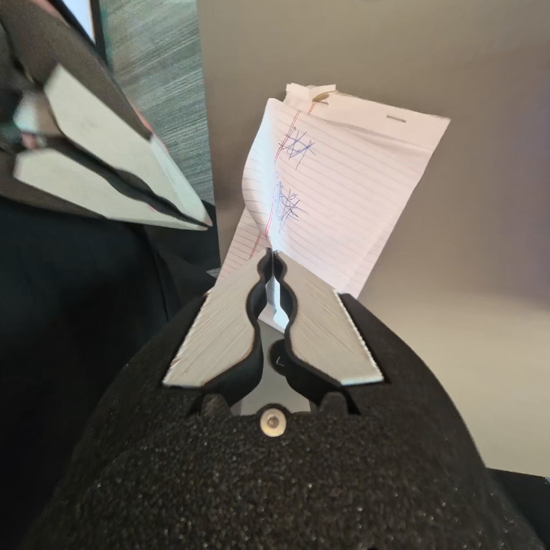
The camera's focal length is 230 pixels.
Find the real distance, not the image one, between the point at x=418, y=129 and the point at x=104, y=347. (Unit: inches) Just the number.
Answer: 12.1
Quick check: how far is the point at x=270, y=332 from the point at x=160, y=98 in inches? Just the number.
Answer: 57.5
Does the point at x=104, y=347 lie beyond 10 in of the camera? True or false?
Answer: false
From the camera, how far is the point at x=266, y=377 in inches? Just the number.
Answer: 8.8
